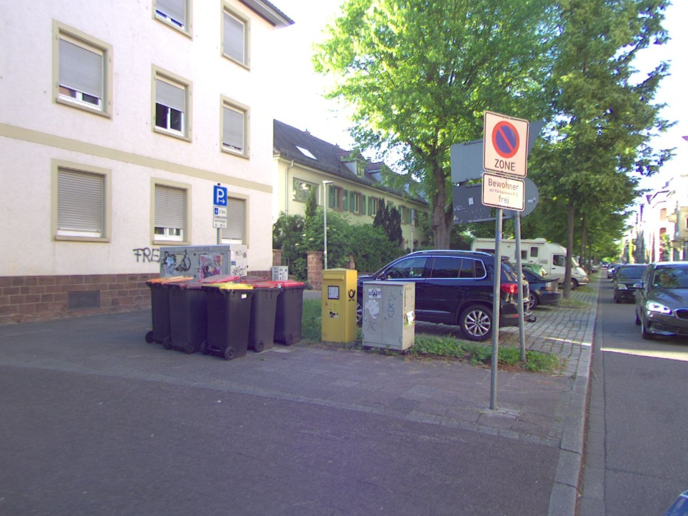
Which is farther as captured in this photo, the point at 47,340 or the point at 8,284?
the point at 8,284

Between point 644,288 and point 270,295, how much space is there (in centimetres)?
922

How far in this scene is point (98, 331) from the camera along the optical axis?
8541 mm

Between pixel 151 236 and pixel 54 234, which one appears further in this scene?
pixel 151 236

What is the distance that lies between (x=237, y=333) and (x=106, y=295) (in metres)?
6.32

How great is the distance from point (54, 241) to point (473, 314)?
9.20 meters

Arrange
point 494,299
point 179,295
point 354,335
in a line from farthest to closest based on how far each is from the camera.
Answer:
point 494,299 → point 354,335 → point 179,295

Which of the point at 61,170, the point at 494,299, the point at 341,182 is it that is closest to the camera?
the point at 494,299

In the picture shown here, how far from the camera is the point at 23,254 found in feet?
31.9

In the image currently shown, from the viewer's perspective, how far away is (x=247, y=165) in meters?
16.2

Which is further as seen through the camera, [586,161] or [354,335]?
[586,161]

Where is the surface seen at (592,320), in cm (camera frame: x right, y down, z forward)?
(660, 160, 1286)

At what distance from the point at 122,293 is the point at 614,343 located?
11.2m

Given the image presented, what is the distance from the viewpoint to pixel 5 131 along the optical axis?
9387 millimetres

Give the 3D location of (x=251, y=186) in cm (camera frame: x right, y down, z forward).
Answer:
(-326, -244, 1642)

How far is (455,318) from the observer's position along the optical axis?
9242mm

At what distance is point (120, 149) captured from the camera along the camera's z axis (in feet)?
38.6

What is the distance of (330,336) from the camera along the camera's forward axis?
8059 millimetres

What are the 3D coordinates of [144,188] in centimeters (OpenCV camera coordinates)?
(-539, -181, 1246)

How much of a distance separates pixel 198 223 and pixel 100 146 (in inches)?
143

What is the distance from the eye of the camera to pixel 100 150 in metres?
11.3

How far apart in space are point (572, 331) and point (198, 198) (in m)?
10.6

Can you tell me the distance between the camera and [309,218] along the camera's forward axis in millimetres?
21577
